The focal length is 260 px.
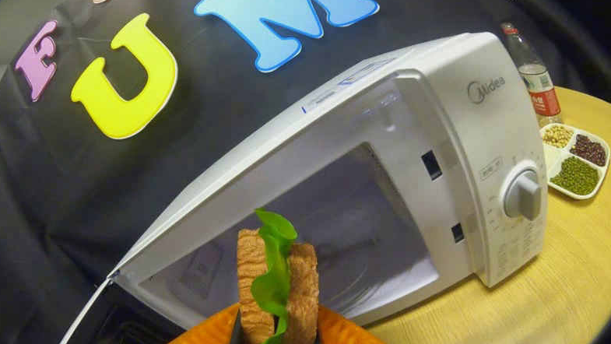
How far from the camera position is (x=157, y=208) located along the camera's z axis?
0.555 m

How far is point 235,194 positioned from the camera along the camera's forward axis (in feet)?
0.507

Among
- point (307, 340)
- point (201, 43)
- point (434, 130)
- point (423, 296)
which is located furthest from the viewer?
point (201, 43)

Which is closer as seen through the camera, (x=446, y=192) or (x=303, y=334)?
(x=303, y=334)

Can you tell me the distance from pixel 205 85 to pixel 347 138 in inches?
17.95

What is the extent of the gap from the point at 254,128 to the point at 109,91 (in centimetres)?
39.6

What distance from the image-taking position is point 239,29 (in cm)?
44.3

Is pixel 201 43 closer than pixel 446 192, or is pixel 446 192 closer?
pixel 446 192

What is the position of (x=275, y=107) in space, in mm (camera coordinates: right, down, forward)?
(-60, -155, 509)

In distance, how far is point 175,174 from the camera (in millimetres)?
539

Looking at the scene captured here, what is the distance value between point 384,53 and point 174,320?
2.092 ft

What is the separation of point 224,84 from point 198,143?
162 mm

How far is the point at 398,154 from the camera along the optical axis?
0.148 metres

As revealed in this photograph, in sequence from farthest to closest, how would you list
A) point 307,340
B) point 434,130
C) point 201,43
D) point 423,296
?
point 201,43, point 423,296, point 434,130, point 307,340

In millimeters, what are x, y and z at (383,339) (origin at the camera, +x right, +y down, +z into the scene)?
(97, 205, 209)

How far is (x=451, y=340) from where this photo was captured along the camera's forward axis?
0.162m

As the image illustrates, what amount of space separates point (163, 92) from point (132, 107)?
9.2cm

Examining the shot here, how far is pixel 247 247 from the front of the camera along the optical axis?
11.5 centimetres

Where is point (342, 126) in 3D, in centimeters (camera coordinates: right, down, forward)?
(2.1, -2.9, 13.7)

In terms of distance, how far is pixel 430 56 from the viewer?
0.124m

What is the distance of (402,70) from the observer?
0.121m

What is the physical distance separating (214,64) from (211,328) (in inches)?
21.03

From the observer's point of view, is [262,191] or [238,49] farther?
[238,49]
